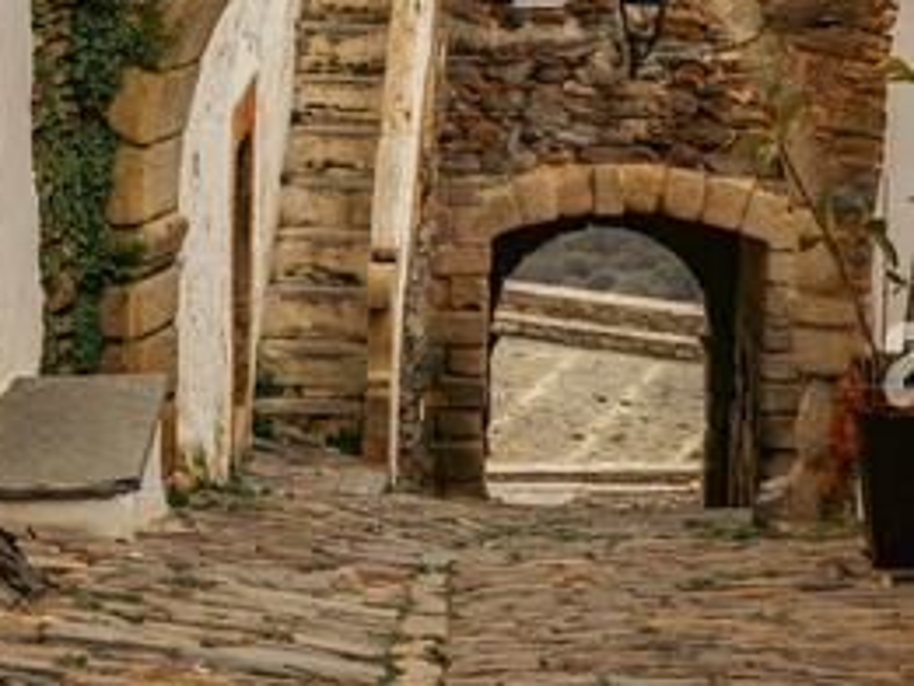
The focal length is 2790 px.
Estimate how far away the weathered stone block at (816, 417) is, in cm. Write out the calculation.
Opposite edges: (818, 380), (810, 465)
True size ≈ 30.8 cm
Apparent size = √((818 − 810)² + (465 − 380)²) = 85 px
Distance = focal length × true size / apparent size = 2790 × 30.8 / 85 = 1011.0 cm
